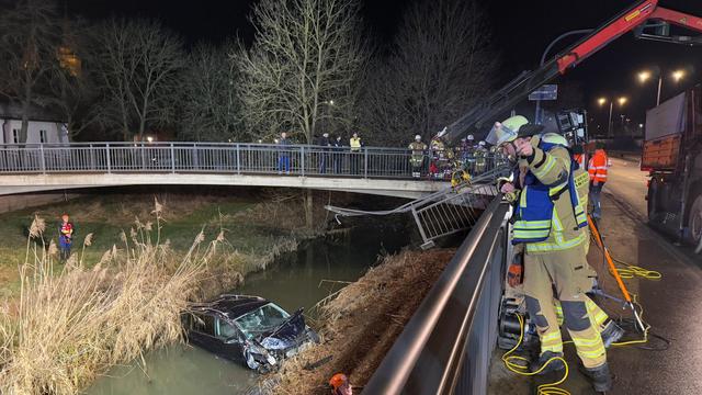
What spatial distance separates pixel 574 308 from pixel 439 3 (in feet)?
64.9

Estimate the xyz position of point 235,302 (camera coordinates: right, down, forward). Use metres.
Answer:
(-2.72, 2.46, 9.92)

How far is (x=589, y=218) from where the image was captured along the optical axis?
465 cm

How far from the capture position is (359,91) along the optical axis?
69.9ft

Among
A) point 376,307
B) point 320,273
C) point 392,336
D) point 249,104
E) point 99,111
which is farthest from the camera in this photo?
point 99,111

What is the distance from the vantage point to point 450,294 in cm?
138

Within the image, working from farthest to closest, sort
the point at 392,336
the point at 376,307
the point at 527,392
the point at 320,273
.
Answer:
the point at 320,273, the point at 376,307, the point at 392,336, the point at 527,392

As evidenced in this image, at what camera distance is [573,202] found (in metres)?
3.29

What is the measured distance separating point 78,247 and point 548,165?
1760 centimetres

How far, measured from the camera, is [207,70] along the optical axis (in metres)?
28.4

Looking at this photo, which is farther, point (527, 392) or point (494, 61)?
point (494, 61)

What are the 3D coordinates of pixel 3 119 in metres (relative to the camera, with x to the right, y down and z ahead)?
(-20.33, -4.59, 24.75)

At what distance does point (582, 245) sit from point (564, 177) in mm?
609

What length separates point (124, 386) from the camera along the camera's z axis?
8453 millimetres

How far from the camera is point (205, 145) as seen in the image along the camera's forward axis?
16.7m

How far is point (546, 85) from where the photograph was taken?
12.4 m

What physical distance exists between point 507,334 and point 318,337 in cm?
539

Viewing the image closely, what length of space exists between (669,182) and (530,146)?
9.04 m

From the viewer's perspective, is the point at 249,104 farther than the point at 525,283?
Yes

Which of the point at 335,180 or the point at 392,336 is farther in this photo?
the point at 335,180

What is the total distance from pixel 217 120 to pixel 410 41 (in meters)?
14.1

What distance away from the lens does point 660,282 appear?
5.57 metres

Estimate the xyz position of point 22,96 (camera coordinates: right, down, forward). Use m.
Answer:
(-19.20, -5.93, 24.70)
